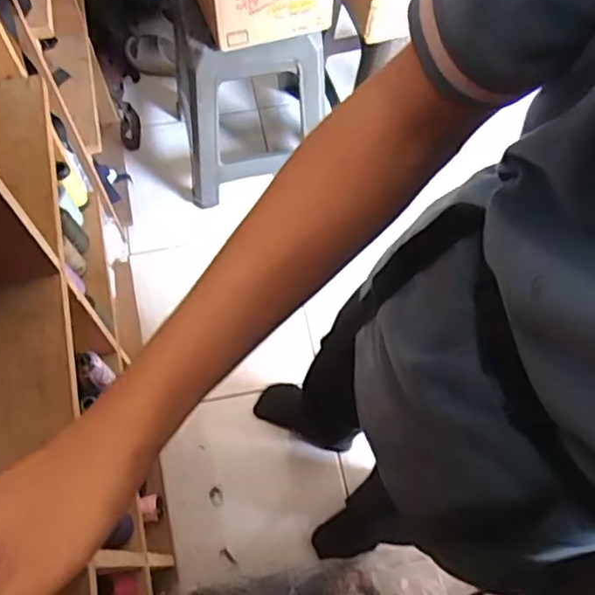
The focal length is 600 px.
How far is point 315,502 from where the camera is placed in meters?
1.282

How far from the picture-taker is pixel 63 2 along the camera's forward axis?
119.7cm

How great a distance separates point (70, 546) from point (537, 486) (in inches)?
10.73

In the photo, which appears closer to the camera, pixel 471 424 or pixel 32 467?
pixel 32 467

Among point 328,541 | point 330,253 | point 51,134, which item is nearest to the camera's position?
point 330,253

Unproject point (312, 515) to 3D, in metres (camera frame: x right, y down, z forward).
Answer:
(0.025, 0.452, 1.272)

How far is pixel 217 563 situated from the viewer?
46.66 inches

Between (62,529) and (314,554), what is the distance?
1087 mm

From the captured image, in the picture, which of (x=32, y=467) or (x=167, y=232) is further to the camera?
(x=167, y=232)

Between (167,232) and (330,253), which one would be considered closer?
(330,253)

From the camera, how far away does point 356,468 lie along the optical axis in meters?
1.296

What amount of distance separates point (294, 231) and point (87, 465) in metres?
0.148

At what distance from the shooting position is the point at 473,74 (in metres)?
0.282

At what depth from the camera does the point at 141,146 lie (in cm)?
159.8

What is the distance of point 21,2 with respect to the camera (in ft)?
2.755

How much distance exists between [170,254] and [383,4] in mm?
752

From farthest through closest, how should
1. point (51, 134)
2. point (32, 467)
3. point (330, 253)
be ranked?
1. point (51, 134)
2. point (330, 253)
3. point (32, 467)

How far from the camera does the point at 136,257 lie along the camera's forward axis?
1.454 metres

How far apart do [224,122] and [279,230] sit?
1464mm

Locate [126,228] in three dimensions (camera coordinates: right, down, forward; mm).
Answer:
(-424, -170, 1452)

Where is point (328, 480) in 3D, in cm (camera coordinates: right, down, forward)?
(6.2, 39.1, 130.7)

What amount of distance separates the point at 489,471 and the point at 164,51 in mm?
1597

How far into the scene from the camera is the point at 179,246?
1.502m
